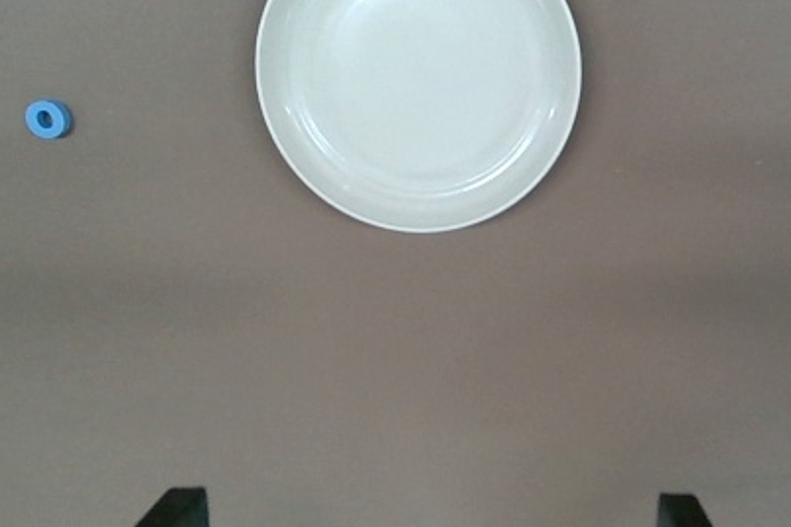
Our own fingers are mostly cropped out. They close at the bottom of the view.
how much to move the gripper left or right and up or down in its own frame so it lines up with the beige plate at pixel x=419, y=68 left by 3.1cm / up by 12.5cm
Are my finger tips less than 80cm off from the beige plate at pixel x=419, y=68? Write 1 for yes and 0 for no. 1
